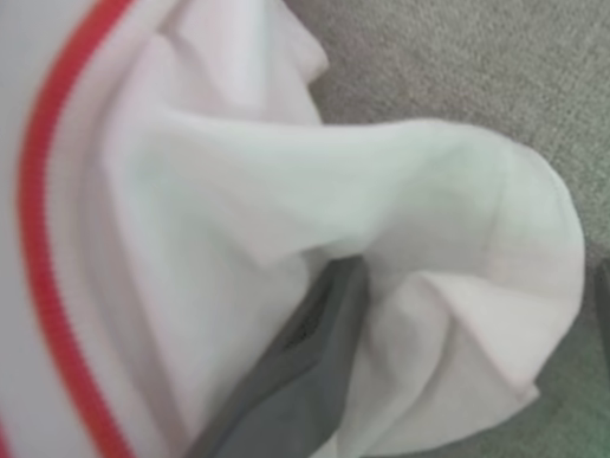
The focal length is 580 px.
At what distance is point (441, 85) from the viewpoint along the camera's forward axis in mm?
100

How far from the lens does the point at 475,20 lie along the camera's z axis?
100 millimetres

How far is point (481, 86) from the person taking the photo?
0.322 feet

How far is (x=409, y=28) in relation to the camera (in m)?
0.103

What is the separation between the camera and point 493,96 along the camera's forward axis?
0.097m

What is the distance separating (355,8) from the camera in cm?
10.6

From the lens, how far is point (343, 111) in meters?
0.104
